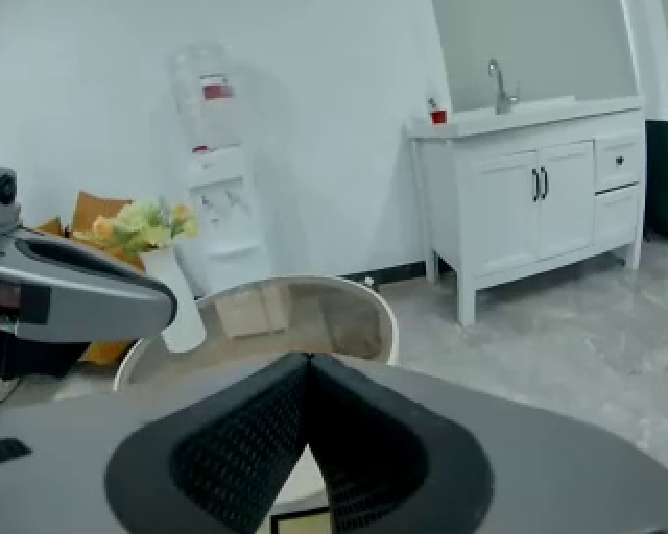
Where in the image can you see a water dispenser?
(213,176)

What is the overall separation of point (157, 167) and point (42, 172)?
0.86m

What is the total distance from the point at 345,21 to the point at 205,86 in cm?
72.8

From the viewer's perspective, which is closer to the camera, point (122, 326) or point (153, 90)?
point (122, 326)

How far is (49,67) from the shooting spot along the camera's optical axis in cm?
117.3

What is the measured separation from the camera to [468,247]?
1.15 m

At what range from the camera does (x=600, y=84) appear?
1394mm

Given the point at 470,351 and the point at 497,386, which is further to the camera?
the point at 470,351

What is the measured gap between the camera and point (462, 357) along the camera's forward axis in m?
1.13

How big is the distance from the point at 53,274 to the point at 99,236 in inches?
20.39

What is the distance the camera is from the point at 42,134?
4.375 feet

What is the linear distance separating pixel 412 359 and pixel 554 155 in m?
0.93

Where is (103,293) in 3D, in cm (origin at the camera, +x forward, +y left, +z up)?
(12.8, 10.6, -1.6)

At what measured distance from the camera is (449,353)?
3.824ft

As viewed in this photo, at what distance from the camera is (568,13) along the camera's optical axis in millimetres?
1222

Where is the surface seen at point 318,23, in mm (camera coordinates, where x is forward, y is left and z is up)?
(1187, 60, 1115)

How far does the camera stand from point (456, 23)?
125.1cm

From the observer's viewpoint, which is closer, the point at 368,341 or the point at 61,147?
the point at 368,341
